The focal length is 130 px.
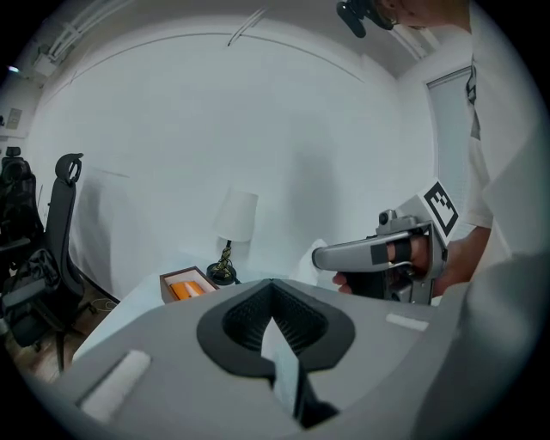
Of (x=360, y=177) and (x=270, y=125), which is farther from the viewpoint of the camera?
(x=360, y=177)

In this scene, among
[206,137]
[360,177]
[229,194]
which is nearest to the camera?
[229,194]

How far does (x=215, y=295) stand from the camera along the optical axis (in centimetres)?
7.6

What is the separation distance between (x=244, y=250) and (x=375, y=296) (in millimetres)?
571

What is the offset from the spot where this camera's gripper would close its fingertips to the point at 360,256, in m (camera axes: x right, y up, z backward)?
(0.076, 0.017, 0.000)

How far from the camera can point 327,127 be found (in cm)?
56.2

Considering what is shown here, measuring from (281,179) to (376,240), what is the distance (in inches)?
20.62

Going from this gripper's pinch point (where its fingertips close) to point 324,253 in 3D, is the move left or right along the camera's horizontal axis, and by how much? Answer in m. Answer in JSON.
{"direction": "right", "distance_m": 0.044}

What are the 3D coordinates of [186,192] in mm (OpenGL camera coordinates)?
(-414, 128, -533)

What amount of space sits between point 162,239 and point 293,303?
2.478ft

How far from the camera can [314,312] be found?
61 mm

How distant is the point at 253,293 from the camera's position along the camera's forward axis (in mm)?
81

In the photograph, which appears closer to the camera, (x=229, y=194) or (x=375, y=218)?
(x=229, y=194)

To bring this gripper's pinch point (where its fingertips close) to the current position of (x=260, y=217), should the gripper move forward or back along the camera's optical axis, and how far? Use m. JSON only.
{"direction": "forward", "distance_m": 0.494}

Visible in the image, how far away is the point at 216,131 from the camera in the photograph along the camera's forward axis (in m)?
0.51

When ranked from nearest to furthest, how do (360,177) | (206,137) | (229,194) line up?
(229,194), (206,137), (360,177)

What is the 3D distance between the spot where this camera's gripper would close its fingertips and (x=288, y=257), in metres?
0.57

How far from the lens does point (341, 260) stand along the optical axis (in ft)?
0.39

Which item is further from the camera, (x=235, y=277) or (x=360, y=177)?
(x=360, y=177)

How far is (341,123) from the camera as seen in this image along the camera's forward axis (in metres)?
0.56

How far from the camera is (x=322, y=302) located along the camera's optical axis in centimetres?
6.6

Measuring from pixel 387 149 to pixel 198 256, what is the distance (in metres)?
1.28

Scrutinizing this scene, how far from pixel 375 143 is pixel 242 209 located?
857 mm

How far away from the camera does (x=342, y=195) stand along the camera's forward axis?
2.079 ft

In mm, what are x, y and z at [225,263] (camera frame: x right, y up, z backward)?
(-203, -184, -505)

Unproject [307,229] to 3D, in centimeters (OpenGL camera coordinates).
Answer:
(16.5, -4.9, -64.1)

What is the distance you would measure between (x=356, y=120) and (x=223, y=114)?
0.72m
